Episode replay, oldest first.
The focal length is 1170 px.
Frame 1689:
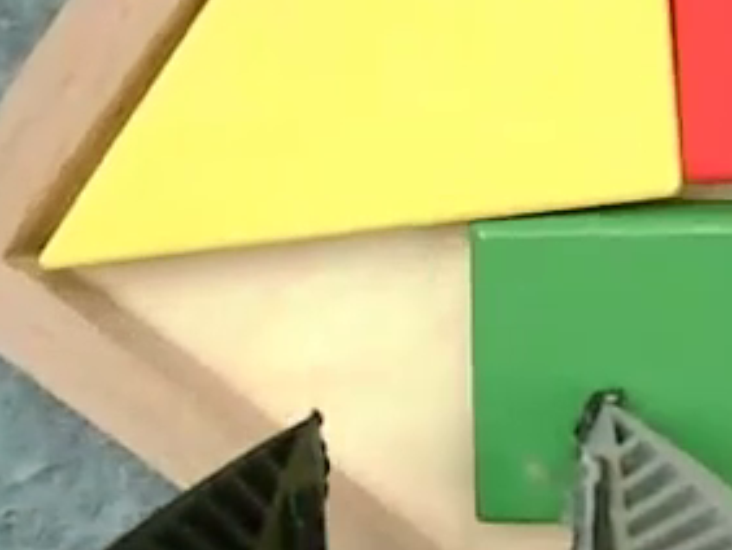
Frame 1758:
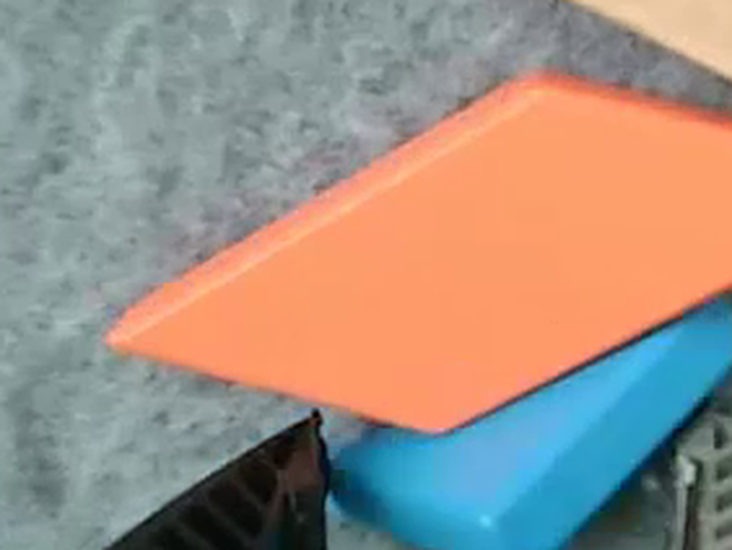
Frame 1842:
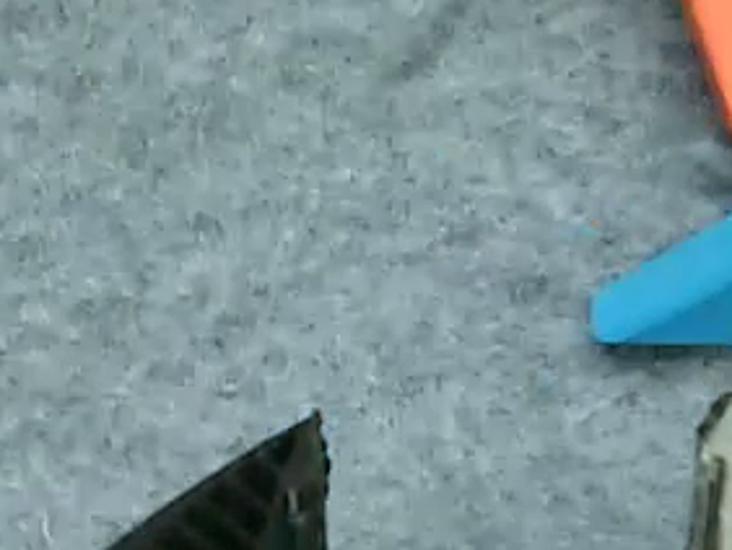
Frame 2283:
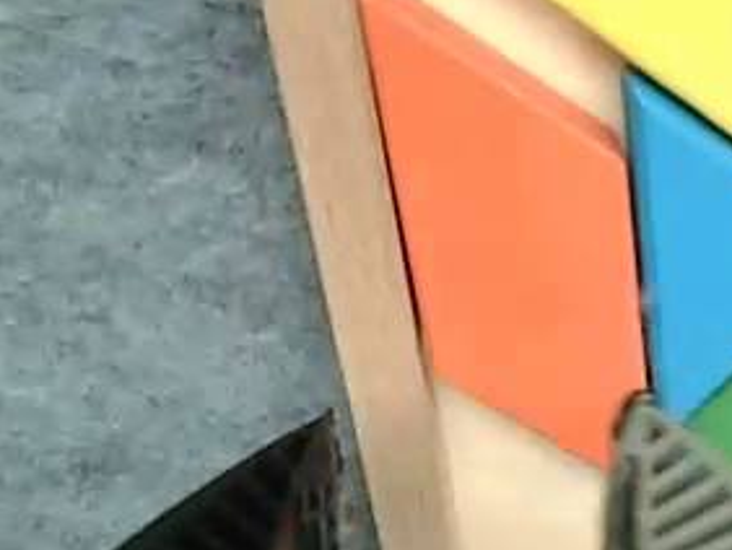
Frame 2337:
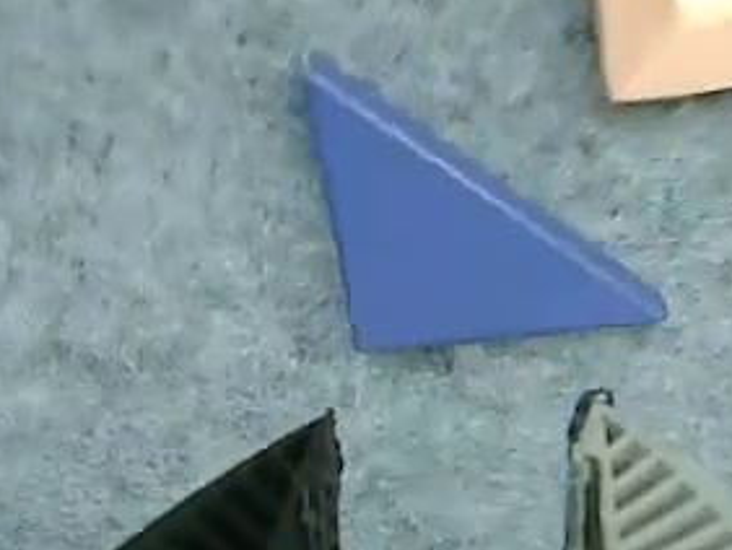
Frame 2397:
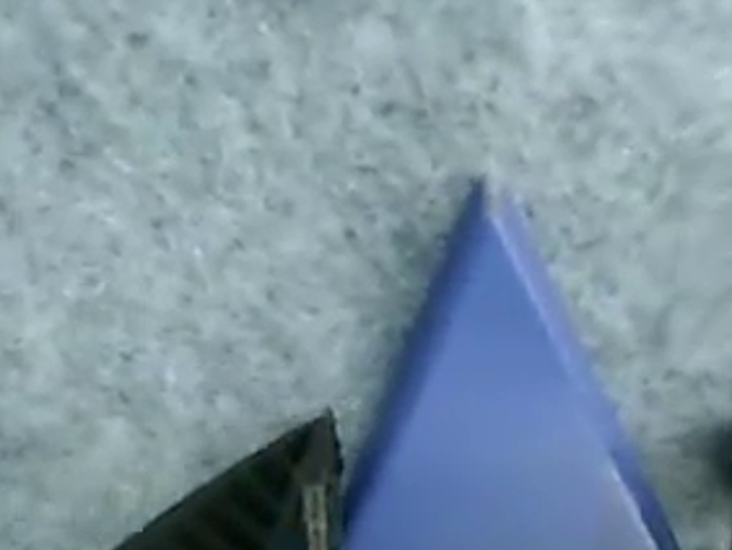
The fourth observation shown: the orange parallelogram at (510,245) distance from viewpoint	0.135 m
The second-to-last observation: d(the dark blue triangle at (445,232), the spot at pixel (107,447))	0.076 m
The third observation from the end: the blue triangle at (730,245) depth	0.132 m
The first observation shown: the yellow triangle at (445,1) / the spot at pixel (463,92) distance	0.009 m
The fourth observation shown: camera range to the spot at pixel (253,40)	0.135 m
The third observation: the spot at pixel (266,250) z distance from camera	0.146 m
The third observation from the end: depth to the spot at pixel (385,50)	0.125 m
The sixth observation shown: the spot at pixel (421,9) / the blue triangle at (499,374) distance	0.034 m
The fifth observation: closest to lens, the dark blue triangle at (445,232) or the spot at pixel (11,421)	the dark blue triangle at (445,232)
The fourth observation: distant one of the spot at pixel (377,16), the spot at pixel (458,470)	the spot at pixel (458,470)
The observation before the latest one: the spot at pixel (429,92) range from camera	0.169 m
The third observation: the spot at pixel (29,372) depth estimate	0.153 m
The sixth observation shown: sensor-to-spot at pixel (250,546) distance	0.107 m
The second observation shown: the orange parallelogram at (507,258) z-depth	0.105 m
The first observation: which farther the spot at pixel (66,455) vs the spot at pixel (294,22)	the spot at pixel (66,455)
